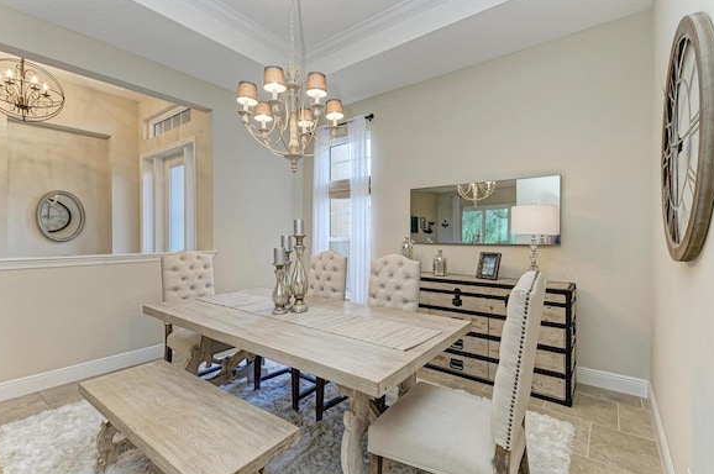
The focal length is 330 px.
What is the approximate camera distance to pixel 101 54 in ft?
9.74

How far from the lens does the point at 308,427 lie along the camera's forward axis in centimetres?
216

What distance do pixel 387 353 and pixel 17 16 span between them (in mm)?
3660

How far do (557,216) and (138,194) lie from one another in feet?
18.8

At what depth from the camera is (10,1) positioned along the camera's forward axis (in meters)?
2.47

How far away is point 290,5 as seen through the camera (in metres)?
2.84

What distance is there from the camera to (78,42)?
284 centimetres

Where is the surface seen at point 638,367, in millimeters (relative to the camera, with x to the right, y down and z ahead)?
(2156, 997, 2500)

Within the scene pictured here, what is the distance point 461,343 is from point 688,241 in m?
1.94

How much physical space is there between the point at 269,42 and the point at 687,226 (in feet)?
11.8

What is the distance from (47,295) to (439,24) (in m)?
3.94

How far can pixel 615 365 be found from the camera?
102 inches

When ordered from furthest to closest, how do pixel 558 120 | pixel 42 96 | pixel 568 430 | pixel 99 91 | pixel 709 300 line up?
pixel 99 91 → pixel 42 96 → pixel 558 120 → pixel 568 430 → pixel 709 300

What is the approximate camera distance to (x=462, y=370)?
9.39ft

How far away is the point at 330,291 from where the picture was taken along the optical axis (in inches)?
111

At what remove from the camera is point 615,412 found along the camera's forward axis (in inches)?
89.6

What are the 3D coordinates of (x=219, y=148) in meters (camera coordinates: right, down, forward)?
(-1.60, -1.03, 3.89)

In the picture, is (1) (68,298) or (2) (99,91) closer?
(1) (68,298)

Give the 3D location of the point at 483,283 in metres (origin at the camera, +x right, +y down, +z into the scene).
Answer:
(1.08, 0.39, 2.80)

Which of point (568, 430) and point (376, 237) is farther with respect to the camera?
point (376, 237)

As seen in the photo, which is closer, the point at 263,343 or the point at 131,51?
the point at 263,343

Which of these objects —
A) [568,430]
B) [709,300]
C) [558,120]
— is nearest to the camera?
[709,300]

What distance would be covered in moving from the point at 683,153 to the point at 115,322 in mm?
4204
